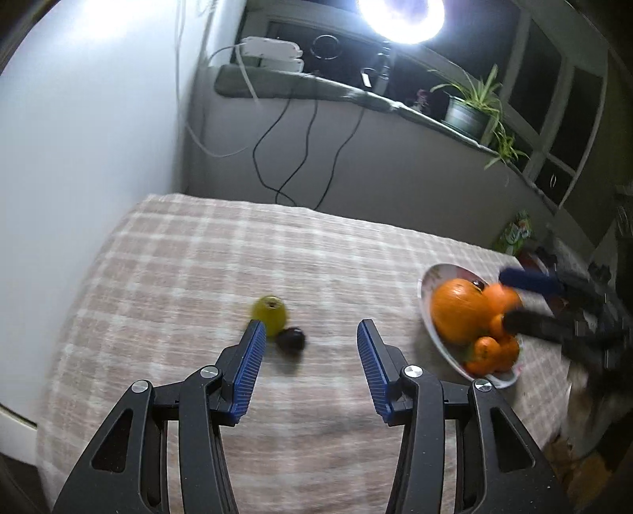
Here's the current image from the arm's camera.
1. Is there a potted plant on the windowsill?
Yes, a leafy green plant sits in a pot there.
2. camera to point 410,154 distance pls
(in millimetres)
Around 568 mm.
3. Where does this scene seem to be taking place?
Indoors, by a window
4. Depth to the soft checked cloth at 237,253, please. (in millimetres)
Around 254 mm.
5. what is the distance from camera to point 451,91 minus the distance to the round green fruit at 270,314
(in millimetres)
354 mm.
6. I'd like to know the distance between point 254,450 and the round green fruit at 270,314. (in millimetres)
105 mm or so.
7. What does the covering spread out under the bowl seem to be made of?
It seems to be made of woven fabric.
